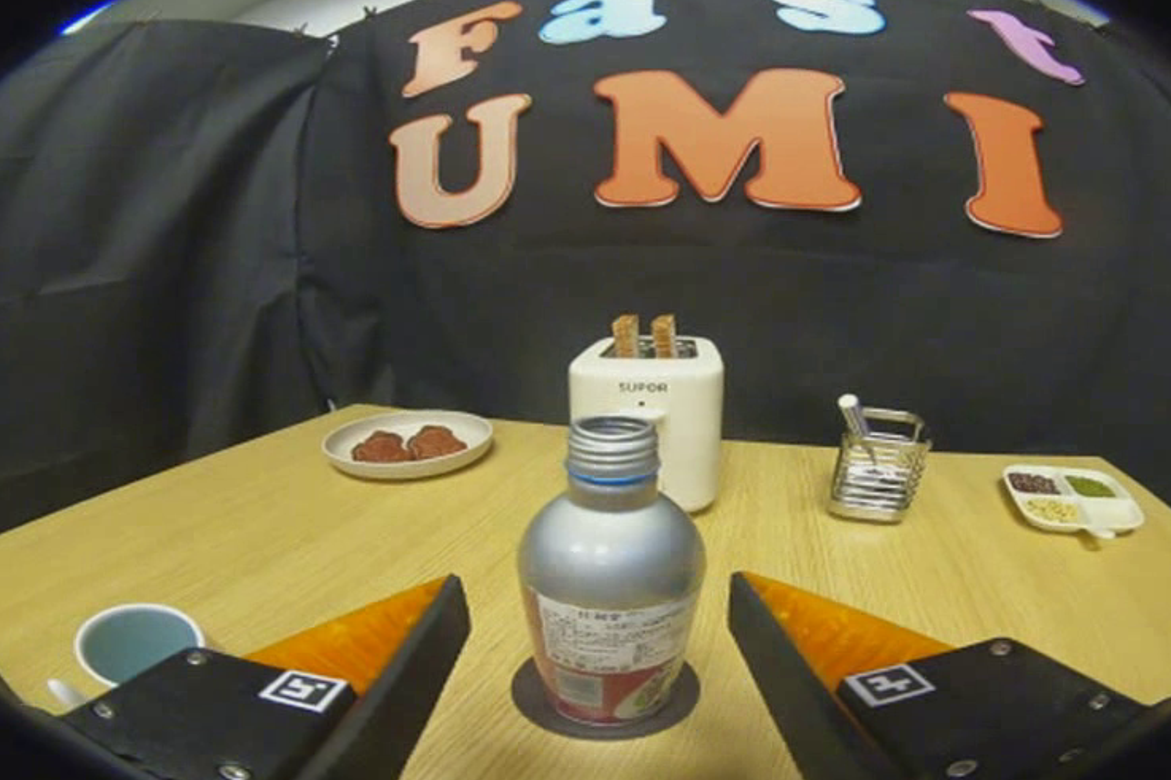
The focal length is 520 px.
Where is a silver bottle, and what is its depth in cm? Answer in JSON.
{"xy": [614, 542], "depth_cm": 17.7}
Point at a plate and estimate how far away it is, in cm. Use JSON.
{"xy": [388, 471], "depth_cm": 52.6}
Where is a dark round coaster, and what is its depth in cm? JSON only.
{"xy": [529, 693], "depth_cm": 25.2}
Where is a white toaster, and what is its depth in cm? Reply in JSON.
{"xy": [650, 388], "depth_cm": 45.1}
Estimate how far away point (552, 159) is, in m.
0.768
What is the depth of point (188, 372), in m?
0.762
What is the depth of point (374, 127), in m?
0.859
